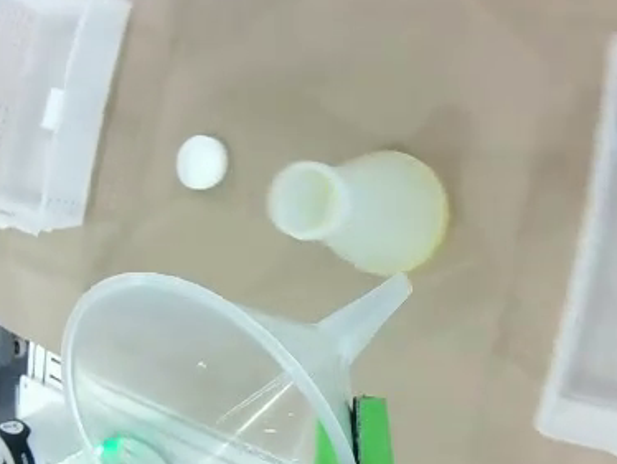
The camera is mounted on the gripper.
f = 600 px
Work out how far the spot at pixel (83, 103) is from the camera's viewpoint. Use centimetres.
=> 62.9 centimetres
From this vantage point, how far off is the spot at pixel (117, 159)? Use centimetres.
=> 65.5 centimetres
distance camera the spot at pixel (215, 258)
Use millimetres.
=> 591 millimetres
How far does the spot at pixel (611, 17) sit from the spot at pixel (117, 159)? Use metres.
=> 0.524 metres
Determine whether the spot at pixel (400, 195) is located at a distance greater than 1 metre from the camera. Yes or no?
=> no
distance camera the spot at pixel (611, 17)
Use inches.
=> 16.9 inches
